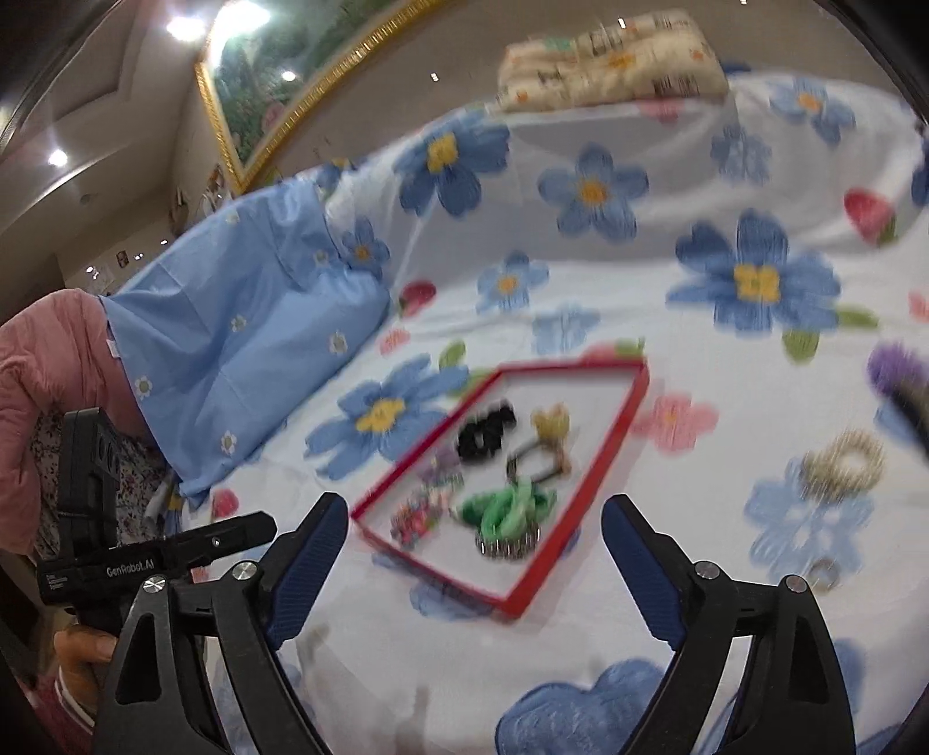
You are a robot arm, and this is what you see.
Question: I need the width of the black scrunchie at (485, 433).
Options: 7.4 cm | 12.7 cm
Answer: 7.4 cm

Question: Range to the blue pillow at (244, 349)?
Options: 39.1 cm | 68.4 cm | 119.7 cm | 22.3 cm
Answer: 68.4 cm

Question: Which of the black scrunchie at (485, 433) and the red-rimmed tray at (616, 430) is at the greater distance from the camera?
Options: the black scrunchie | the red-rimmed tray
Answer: the black scrunchie

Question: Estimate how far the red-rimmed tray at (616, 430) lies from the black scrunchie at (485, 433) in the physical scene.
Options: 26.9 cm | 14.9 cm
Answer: 14.9 cm

